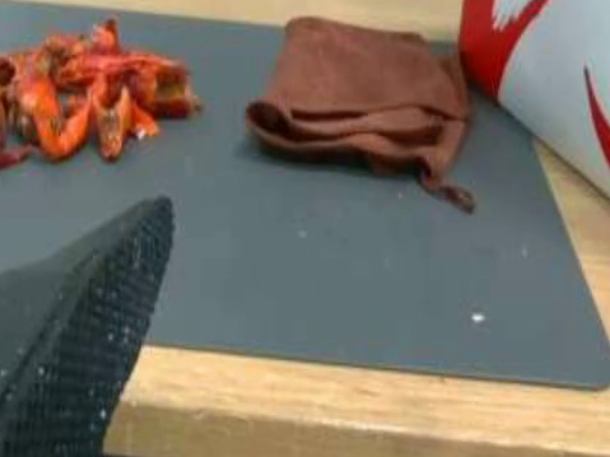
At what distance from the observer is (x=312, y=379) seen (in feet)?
0.789

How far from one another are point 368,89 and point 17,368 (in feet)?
1.297

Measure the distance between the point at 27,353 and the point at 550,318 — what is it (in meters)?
0.239

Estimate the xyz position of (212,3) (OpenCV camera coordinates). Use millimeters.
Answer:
(-100, -187, 690)

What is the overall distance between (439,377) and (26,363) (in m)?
0.186

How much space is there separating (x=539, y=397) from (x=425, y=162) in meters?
0.162

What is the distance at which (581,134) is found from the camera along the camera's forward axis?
37.6cm

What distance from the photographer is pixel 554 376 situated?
0.241 metres

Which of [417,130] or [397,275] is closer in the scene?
[397,275]

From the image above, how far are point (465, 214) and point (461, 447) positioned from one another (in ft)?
0.480

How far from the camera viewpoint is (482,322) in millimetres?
269

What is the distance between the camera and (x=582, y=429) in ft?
0.720

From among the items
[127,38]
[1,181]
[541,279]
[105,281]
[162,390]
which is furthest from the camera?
[127,38]

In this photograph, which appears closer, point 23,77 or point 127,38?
point 23,77

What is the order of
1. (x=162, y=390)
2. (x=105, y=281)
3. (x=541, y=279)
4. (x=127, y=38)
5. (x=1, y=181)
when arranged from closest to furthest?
(x=105, y=281) → (x=162, y=390) → (x=541, y=279) → (x=1, y=181) → (x=127, y=38)

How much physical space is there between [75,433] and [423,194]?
29.1 cm

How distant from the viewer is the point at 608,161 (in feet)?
1.167

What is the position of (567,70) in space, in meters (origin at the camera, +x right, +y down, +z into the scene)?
(0.169, -0.076, 0.379)

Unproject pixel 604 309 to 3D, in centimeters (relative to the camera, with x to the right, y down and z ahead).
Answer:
(13.9, 2.9, 27.6)

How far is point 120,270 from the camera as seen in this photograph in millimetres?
104

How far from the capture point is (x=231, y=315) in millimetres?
273

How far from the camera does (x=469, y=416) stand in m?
0.224

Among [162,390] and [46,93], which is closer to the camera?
[162,390]
